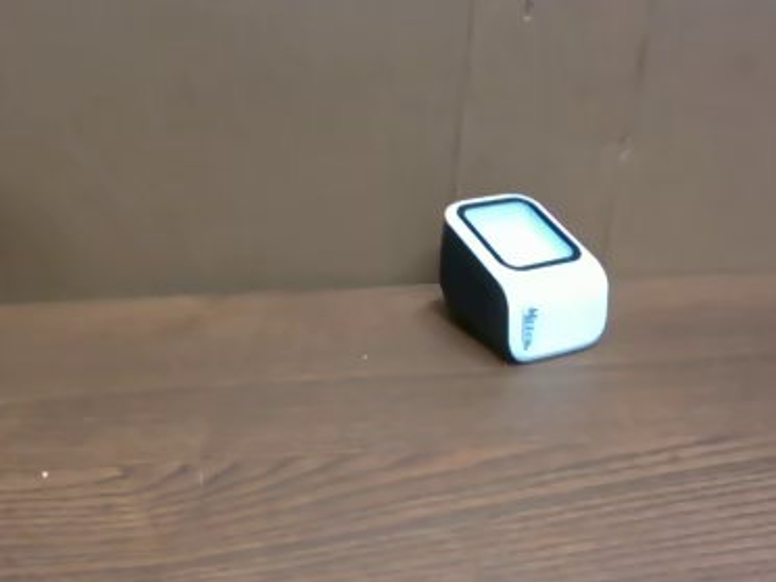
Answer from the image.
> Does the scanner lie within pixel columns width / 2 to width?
yes
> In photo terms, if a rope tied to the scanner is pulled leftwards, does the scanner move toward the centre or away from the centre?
toward the centre
